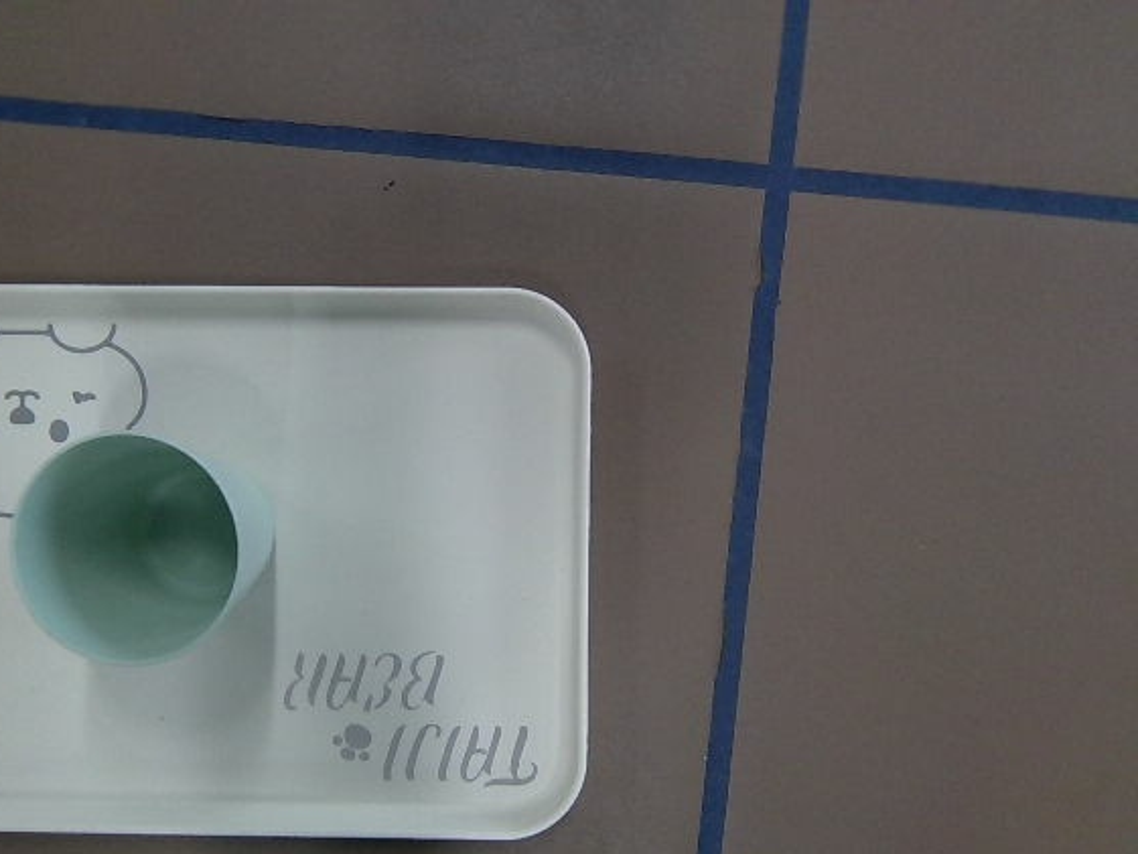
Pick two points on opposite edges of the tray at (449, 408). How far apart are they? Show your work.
Actual span ≈ 22.3 cm
Opposite edges: (211, 834), (216, 287)
Span in the image = √((216 − 211)² + (834 − 287)²) = 547 px
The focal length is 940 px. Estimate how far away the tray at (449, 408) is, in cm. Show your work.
Distance from the camera = focal length × actual span / span in the image = 940 × 22.3 / 547 = 38.3 cm
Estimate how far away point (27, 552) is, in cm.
31.2
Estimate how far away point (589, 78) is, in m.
0.384
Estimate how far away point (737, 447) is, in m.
0.384
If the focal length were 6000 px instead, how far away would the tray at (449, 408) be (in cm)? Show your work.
Distance from the camera = focal length × actual span / span in the image = 6000 × 22.3 / 547 = 244.6 cm
